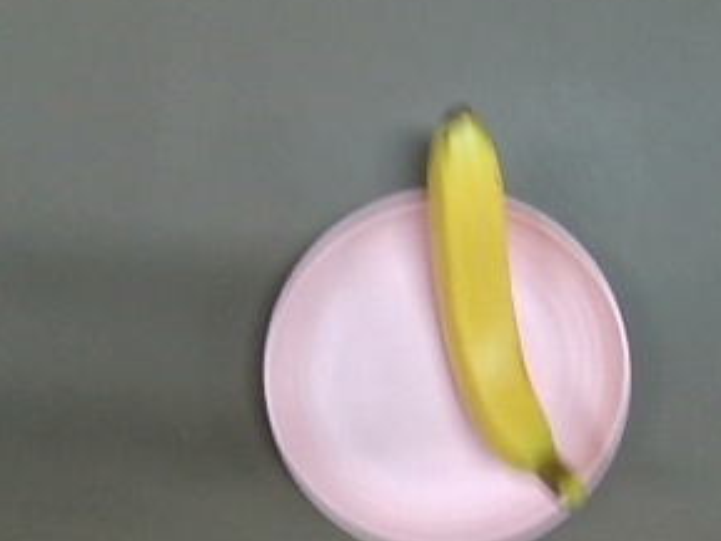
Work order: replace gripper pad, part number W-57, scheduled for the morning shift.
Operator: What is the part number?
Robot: The part number is W-57.
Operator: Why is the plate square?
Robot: It isn't square; it's round.
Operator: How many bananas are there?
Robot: There is one banana.
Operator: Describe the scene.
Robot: A yellow banana lies across a round pale pink plate, with one end sticking out past the rim. The plate rests on a plain grey surface, and nothing else is in view.
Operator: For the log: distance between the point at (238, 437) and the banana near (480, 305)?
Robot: 158 mm
